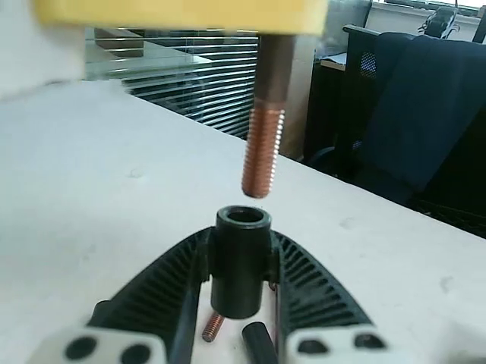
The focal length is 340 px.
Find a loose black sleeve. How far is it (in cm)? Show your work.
Location: (258, 333)
Edges: (246, 348), (271, 341)
Apparent span = √((271 − 246)² + (348 − 341)²) = 26 px
Real span ≈ 1.8 cm
Depth = focal length × real span ÷ apparent span = 340 × 1.8 ÷ 26 = 23.5 cm
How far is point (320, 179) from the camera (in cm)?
48.9
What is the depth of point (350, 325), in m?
0.08
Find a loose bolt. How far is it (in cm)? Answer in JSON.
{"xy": [213, 325], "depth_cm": 24.7}
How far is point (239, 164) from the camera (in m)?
0.48
